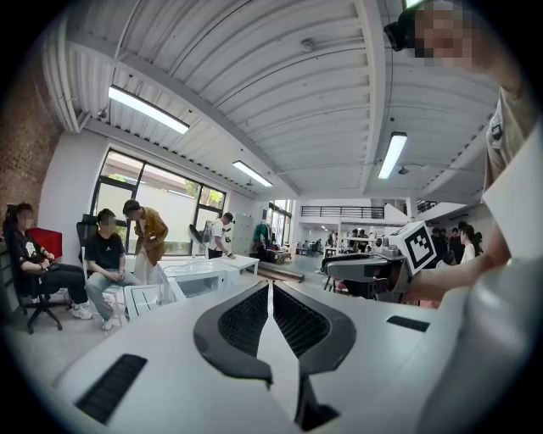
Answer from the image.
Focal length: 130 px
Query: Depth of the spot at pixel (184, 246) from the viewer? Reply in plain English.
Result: As far as I can tell, the spot at pixel (184, 246) is 3.33 m from the camera.
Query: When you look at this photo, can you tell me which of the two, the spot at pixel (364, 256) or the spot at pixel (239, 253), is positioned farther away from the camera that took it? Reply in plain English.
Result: Of the two, the spot at pixel (364, 256) and the spot at pixel (239, 253), the farther is the spot at pixel (239, 253).
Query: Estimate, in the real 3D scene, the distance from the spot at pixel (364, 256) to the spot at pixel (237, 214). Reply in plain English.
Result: The vector from the spot at pixel (364, 256) to the spot at pixel (237, 214) has a length of 4.09 m.
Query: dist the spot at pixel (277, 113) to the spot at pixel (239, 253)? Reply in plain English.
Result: The distance separating the spot at pixel (277, 113) and the spot at pixel (239, 253) is roughly 4.04 m.
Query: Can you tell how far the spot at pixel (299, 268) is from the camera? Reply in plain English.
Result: The camera sees the spot at pixel (299, 268) at a depth of 4.74 m.
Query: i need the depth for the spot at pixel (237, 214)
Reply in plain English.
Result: Relative to the camera, the spot at pixel (237, 214) sits at a depth of 4.10 m.
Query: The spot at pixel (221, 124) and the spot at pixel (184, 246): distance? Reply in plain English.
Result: The distance of the spot at pixel (221, 124) from the spot at pixel (184, 246) is about 3.37 m.
